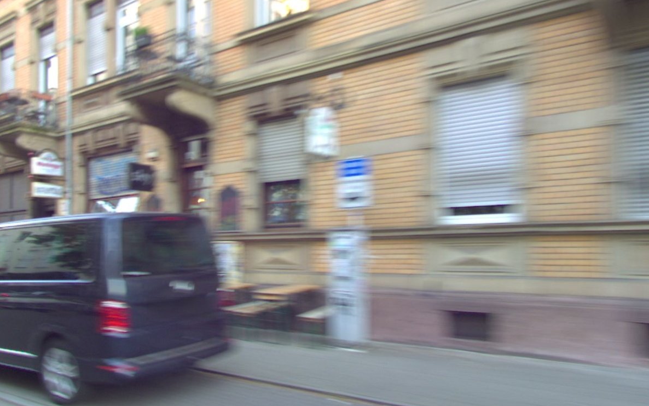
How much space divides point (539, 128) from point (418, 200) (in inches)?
70.9

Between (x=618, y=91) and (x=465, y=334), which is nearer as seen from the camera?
(x=618, y=91)

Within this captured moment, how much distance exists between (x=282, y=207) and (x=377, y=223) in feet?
7.55

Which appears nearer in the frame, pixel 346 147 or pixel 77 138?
pixel 346 147

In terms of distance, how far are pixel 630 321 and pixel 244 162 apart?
6386mm

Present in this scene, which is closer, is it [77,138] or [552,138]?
[552,138]

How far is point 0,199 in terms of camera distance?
614 inches

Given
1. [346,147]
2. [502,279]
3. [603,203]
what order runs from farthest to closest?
[346,147]
[502,279]
[603,203]

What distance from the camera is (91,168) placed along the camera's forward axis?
13.0m

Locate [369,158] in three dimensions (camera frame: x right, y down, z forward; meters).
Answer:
(0.63, -0.63, 8.19)

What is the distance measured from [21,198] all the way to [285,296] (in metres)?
10.8

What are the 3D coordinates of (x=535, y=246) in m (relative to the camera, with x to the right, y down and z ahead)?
(2.70, 0.56, 7.45)

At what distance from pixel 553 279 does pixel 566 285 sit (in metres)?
0.16

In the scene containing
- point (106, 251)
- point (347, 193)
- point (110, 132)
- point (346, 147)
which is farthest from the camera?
point (110, 132)

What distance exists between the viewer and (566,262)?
23.8 ft

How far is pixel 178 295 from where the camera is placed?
548 cm

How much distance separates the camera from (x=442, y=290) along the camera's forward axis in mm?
7942

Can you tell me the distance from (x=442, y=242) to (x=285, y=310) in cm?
283

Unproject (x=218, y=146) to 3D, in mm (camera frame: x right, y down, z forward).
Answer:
(-2072, -1079, 10517)

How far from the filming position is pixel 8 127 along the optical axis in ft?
42.3

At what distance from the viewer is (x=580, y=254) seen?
7191mm

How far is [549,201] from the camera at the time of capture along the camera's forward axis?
745 centimetres

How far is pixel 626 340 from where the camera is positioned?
264 inches
